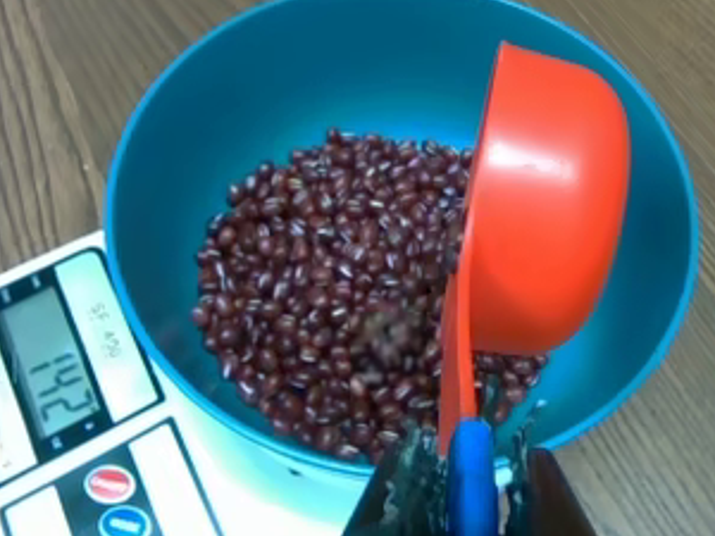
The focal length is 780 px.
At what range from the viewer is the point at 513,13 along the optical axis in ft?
0.847

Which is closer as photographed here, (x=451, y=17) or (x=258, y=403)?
(x=258, y=403)

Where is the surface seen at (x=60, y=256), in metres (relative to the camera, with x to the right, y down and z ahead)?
(-0.107, -0.005, 0.308)

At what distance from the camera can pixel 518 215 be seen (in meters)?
0.130

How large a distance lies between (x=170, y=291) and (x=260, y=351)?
32 millimetres

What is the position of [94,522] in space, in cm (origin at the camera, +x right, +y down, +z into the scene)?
(-8.0, 7.9, 26.5)

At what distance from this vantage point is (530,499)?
0.076m

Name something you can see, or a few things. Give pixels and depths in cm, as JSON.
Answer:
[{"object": "red scoop", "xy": [539, 208], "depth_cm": 13.0}, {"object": "beans", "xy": [301, 289], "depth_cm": 25.8}, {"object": "blue bowl", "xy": [158, 194], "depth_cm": 24.4}]

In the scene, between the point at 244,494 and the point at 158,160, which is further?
the point at 244,494

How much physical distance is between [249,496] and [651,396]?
15.8 cm

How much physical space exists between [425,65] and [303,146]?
0.181ft

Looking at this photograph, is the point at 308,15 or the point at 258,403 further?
the point at 308,15

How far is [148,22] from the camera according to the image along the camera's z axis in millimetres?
394

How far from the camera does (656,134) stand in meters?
0.234

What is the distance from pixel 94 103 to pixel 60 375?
138 millimetres

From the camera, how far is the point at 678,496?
284 mm

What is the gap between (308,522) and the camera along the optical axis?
260 millimetres

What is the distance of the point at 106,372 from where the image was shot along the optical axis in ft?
0.940
